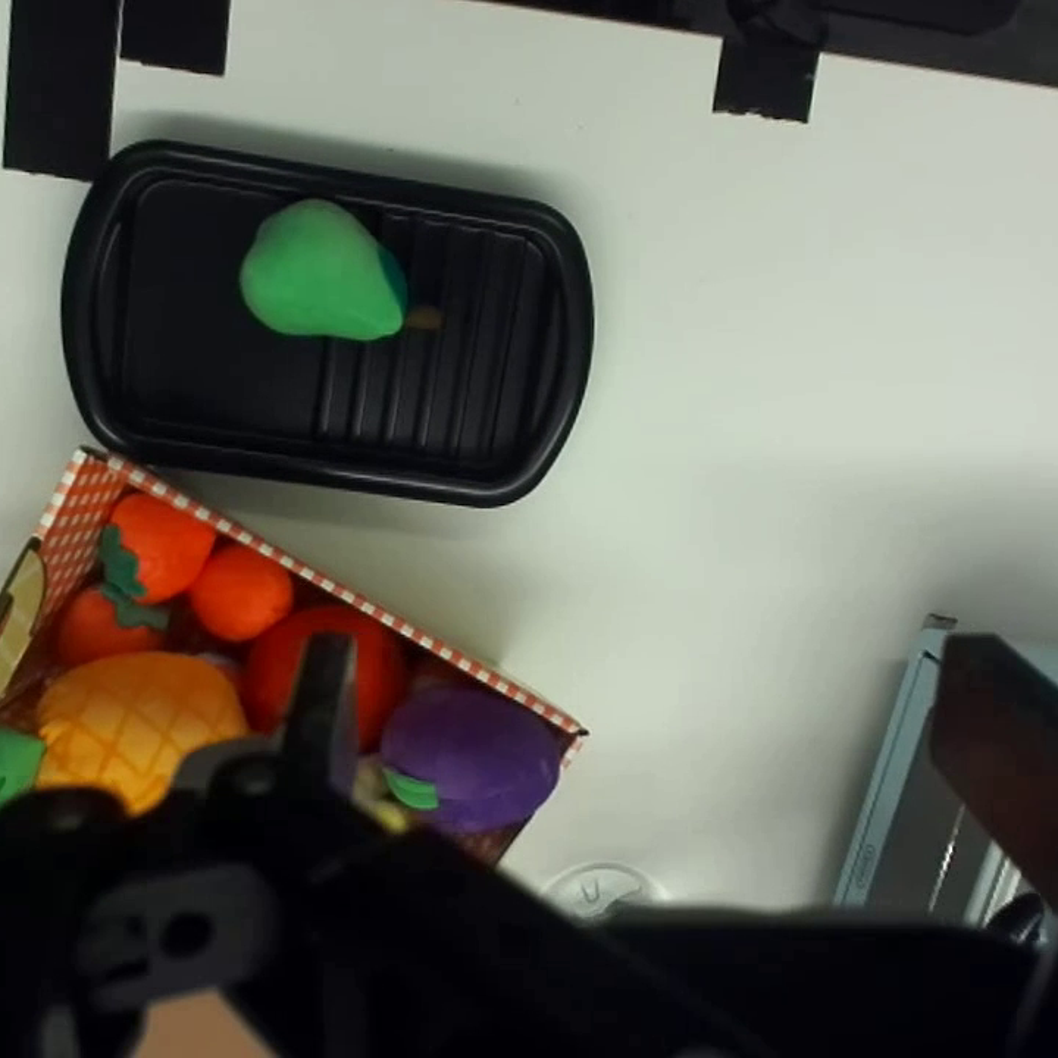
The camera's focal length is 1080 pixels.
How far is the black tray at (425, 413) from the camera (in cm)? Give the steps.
True size ≈ 25.7 cm
Edge pixels: (63, 286), (587, 373)
Size in pixels = √((587 - 63)² + (373 - 286)²) = 531 px
Depth = focal length · true size / size in pixels = 1080 · 25.7 / 531 = 52.3 cm
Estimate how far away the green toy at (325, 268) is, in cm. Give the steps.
True size ≈ 7.4 cm
Edge pixels: (243, 263), (402, 274)
Size in pixels = √((402 - 243)² + (274 - 263)²) = 159 px
Depth = focal length · true size / size in pixels = 1080 · 7.4 / 159 = 50.3 cm
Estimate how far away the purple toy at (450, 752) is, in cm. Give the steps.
True size ≈ 8.1 cm
Edge pixels: (388, 722), (545, 800)
Size in pixels = √((545 - 388)² + (800 - 722)²) = 175 px
Depth = focal length · true size / size in pixels = 1080 · 8.1 / 175 = 50.0 cm
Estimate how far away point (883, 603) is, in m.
0.62
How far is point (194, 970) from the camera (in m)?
0.12
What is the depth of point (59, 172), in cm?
52.5
